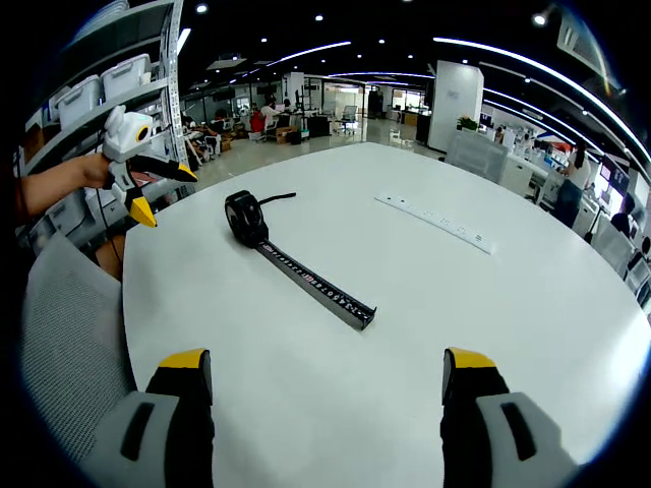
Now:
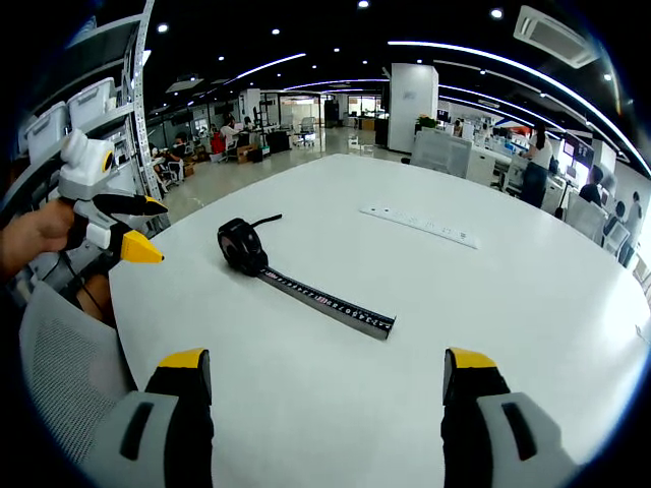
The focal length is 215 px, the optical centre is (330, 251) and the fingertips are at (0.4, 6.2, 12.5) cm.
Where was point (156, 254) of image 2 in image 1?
[150, 220]
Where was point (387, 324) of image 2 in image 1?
[365, 314]
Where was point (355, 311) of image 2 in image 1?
[337, 295]
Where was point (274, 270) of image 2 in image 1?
[271, 244]
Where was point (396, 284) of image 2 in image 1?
[391, 275]
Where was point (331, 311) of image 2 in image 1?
[314, 291]
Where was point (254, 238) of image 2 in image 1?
[256, 210]
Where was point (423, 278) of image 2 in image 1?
[423, 274]
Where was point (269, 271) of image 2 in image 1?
[266, 244]
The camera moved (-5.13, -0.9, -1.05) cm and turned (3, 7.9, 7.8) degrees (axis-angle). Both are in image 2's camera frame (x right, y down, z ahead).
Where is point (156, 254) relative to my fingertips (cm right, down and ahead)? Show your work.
In image 1: (150, 220)
Lens distortion: too large to triangulate
Depth: about 16.6 cm
Right of the camera: about -17.7 cm
Down from the camera: about 0.3 cm
From the fingertips = (right, down, depth) - fingertips = (-17.7, 0.3, 16.6) - (0.4, 6.2, 12.5) = (-18.1, -5.9, 4.1) cm
Would the fingertips close on that exact spot? no
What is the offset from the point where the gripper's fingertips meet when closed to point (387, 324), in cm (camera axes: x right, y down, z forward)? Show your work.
In image 1: (365, 314)
Lens distortion: small
Corrected for the turn = (365, 314) rotated by (-3, -7.9, -7.8) degrees = (344, 322)
Disparity in x = 344 - 387 = -43 px
Pixels from centre = 344 - 330 = 14 px
Depth = (focal length * move right - pixels from centre * move ahead) / disparity = (215 * (-5.13) - 14 * (-1.05)) / (-43) = (-1102.95 - (-14.7)) / (-43) = -1088.25 / (-43) = 25.3 cm
Right of the camera: about 7.2 cm
Down from the camera: about 9.2 cm
From the fingertips = (right, down, depth) - fingertips = (7.2, 9.2, 25.3) - (0.4, 6.2, 12.5) = (6.8, 3.0, 12.8) cm
Would the fingertips close on that exact spot? no
